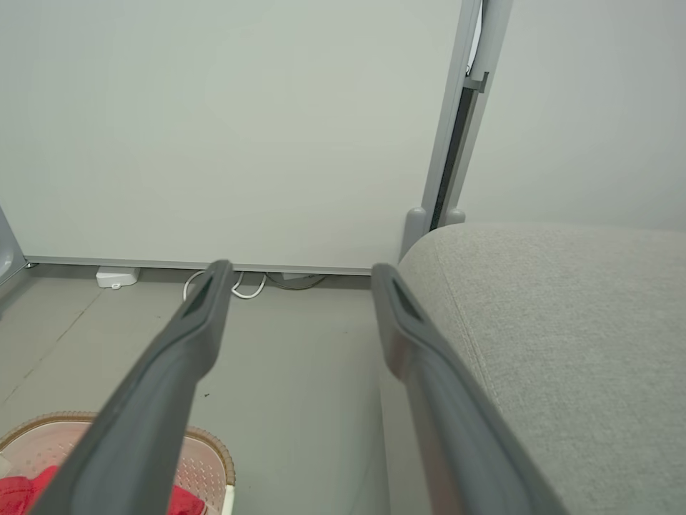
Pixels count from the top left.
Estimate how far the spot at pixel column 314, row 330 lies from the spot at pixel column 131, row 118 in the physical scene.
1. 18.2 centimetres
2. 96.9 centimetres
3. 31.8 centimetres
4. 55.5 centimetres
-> 4.
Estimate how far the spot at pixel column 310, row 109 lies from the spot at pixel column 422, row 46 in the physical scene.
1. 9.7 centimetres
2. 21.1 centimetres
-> 2.
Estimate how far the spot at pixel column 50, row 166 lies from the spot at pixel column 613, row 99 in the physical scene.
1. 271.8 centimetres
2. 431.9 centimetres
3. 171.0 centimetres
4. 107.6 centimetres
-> 4.
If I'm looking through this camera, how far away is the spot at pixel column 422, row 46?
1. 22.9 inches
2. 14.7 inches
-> 1.
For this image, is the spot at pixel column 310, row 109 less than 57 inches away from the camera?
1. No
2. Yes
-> 2.
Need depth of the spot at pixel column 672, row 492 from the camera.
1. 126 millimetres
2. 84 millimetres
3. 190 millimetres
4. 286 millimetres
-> 3.
